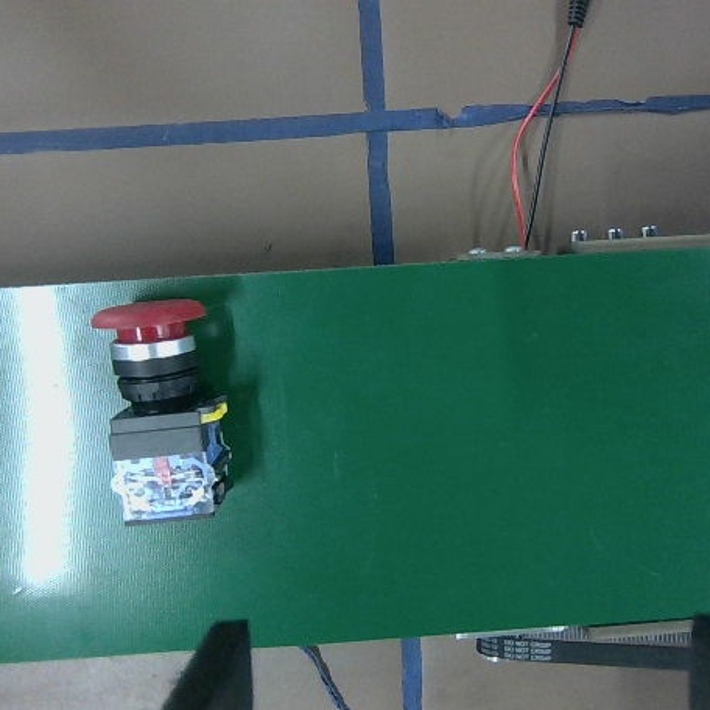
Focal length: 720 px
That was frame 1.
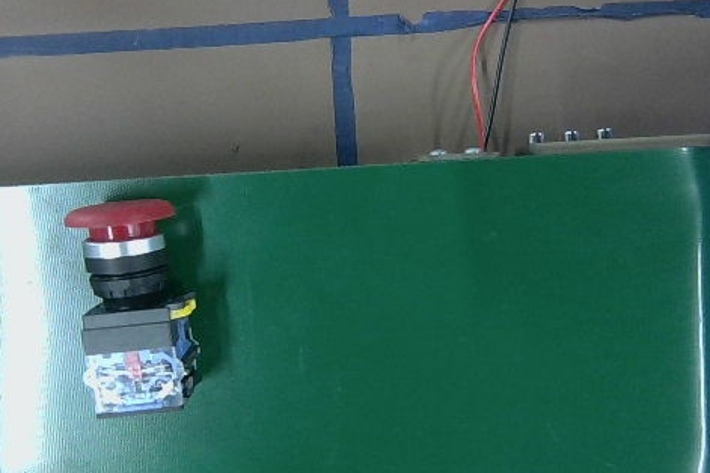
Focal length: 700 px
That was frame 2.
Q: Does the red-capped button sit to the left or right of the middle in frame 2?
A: Left
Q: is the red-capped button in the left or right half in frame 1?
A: Left
